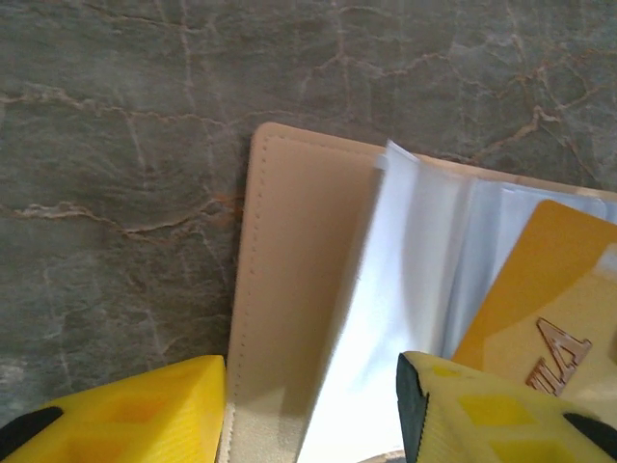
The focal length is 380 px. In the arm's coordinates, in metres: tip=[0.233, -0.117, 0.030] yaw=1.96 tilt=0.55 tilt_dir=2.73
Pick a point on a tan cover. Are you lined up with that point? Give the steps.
Tan cover: pixel (311, 185)
Where the gripper would land: (280, 343)
Gap right in the picture: about 0.012 m
Gap up in the picture: about 0.047 m
Picture right, in the arm's axes = (cos(yaw), sin(yaw)) = (cos(1.96), sin(1.96)) = (-0.379, 0.925)
Picture up, in the arm's axes = (-sin(yaw), cos(yaw)) = (-0.925, -0.379)
Move = gap right * picture right + gap up * picture up = 0.012 * (-0.379, 0.925) + 0.047 * (-0.925, -0.379) = (-0.048, -0.007) m
Goal = tip + move = (0.233, -0.117) + (-0.048, -0.007) = (0.185, -0.124) m
Distance to move = sqrt((-0.048)^2 + (-0.007)^2) = 0.049 m
Lined up (within 0.02 m)? 0.049 >= 0.02, so no
